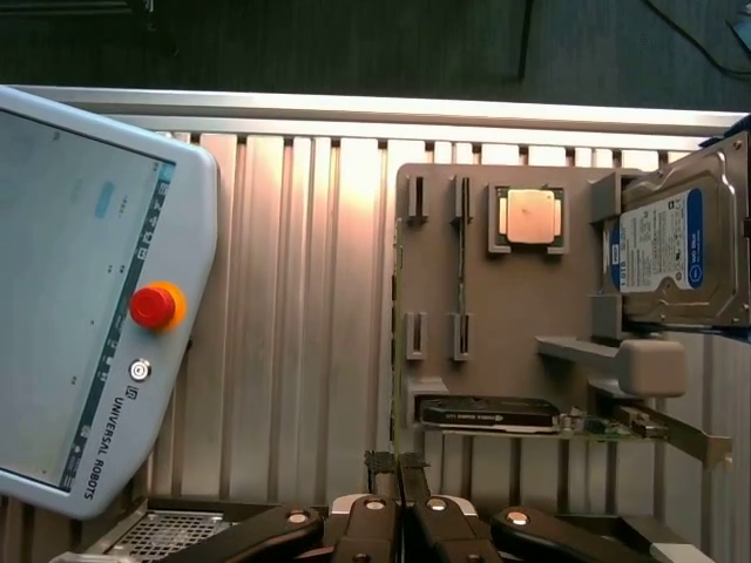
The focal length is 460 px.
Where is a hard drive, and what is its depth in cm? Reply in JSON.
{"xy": [676, 245], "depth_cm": 28.2}
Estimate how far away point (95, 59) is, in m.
1.234
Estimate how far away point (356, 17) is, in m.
1.252
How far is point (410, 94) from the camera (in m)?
1.242
